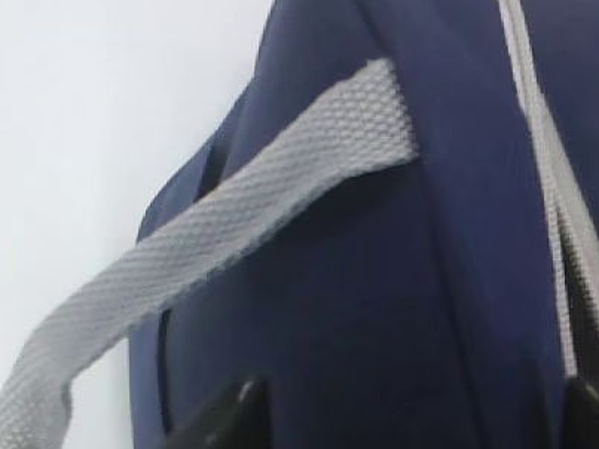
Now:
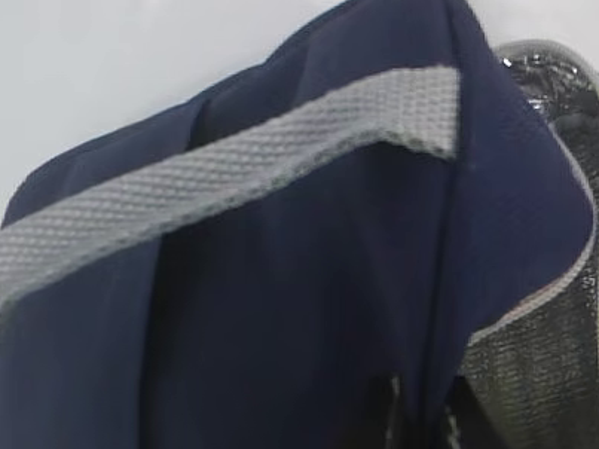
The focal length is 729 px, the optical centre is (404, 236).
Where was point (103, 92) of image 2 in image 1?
[171, 86]
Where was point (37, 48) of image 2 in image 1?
[99, 42]
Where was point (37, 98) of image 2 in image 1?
[106, 97]
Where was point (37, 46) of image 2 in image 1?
[99, 41]
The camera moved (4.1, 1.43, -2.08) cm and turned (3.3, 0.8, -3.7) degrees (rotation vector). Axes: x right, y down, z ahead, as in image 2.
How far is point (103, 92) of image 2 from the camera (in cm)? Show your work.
Match in image 1: (171, 86)
Lens distortion: small
Corrected for the turn = (171, 86) rotated by (-3.3, -0.8, 3.7) degrees = (171, 114)
Parallax in x = 171 - 103 = 68 px
Pixels from centre = 171 - 404 = -233 px
Depth = (focal length * move right - pixels from centre * move ahead) / parallax = (729 * 4.1 - (-233) * (-2.08)) / 68 = (2988.9 - 484.64) / 68 = 2504.26 / 68 = 36.8 cm
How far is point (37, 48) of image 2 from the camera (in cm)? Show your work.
Match in image 1: (99, 42)
Lens distortion: small
Corrected for the turn = (99, 42) rotated by (-3.3, -0.8, 3.7) degrees = (103, 66)
Parallax in x = 103 - 37 = 66 px
Pixels from centre = 103 - 404 = -301 px
Depth = (focal length * move right - pixels from centre * move ahead) / parallax = (729 * 4.1 - (-301) * (-2.08)) / 66 = (2988.9 - 626.08) / 66 = 2362.82 / 66 = 35.8 cm
